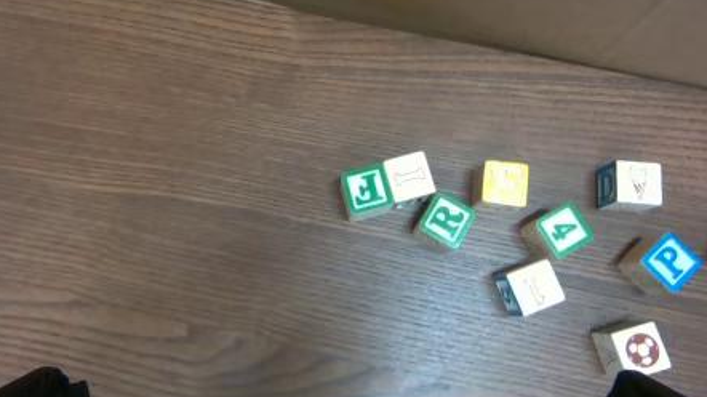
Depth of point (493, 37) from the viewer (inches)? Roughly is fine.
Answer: roughly 16 inches
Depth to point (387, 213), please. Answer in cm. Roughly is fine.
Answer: roughly 39 centimeters
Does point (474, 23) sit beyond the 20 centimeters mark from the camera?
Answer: yes
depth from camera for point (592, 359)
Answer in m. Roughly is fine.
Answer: roughly 0.37 meters
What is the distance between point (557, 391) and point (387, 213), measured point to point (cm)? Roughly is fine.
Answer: roughly 17 centimeters
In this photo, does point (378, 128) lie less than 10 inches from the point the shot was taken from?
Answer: no
